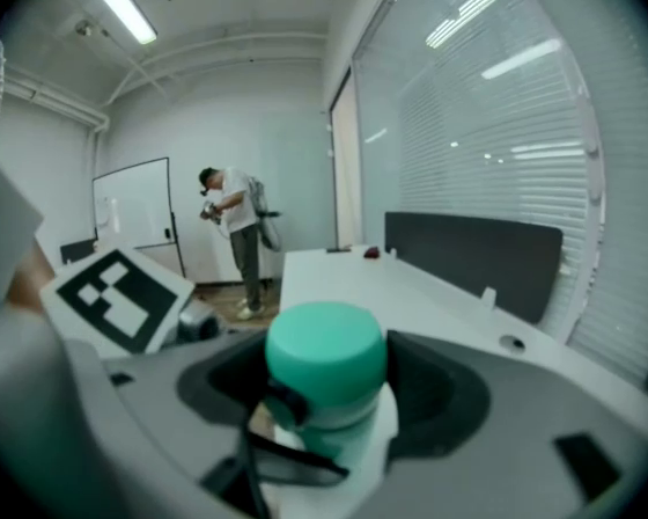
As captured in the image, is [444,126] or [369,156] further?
[369,156]

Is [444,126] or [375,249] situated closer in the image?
[444,126]

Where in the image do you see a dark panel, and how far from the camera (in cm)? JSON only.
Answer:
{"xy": [475, 250], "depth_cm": 44.4}

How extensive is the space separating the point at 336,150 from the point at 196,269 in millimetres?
2695

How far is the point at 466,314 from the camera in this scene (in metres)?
0.40

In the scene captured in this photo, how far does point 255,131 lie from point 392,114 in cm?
204.2

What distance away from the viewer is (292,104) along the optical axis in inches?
75.40

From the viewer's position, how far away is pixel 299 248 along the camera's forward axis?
240.7 centimetres

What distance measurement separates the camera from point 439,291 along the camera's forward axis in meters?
0.54

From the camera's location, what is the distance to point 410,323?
16.20 inches

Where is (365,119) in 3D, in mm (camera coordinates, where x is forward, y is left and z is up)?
(1038, -304, 1019)

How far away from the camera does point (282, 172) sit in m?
2.09

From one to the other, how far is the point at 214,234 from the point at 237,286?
867mm

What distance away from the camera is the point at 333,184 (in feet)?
7.26

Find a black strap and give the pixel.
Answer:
(289, 457)

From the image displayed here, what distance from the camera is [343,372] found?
67 mm

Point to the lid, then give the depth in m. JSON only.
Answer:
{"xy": [326, 355], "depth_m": 0.069}

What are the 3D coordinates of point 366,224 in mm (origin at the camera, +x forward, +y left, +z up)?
(1303, -327, 271)

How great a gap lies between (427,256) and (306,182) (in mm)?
1921

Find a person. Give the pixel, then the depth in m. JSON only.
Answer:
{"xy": [237, 241], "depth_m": 1.548}

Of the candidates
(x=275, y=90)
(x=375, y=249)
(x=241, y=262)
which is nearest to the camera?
(x=375, y=249)
